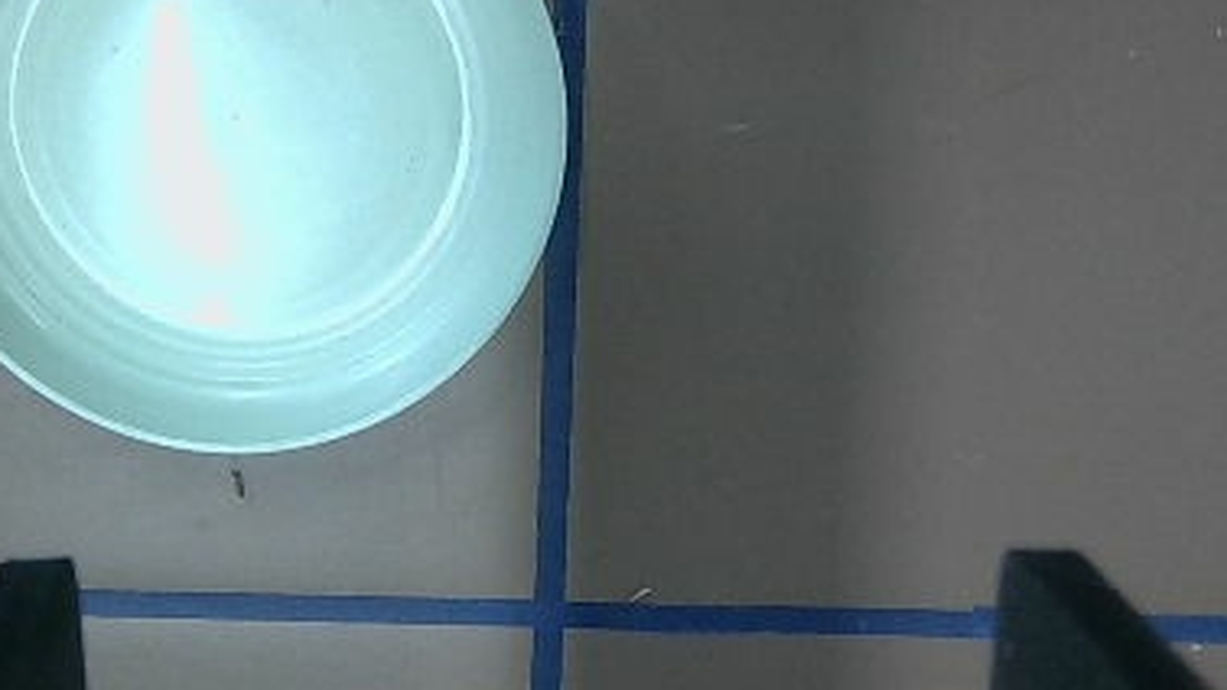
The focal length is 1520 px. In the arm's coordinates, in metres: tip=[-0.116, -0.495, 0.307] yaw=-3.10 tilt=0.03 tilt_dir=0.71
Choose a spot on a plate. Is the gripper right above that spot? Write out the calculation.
Plate: at (222, 92)
Going straight down, the gripper lands at: (511, 130)
Offset right in the picture ≈ -0.086 m
Offset up in the picture ≈ 0.011 m
Picture right, in the arm's axes = (cos(yaw), sin(yaw)) = (cos(-3.10), sin(-3.10)) = (-0.999, -0.042)
Picture up, in the arm's axes = (-sin(yaw), cos(yaw)) = (0.042, -0.999)
Move = offset right × picture right + offset up × picture up = -0.086 × (-0.999, -0.042) + 0.011 × (0.042, -0.999) = (0.086, -0.007) m
New position = tip + move = (-0.116, -0.495) + (0.086, -0.007) = (-0.030, -0.502) m
Length of the move = √(0.086² + (-0.007)²) = 0.086 m
Lined up (within 0.02 m)? 0.086 ≥ 0.02, so no
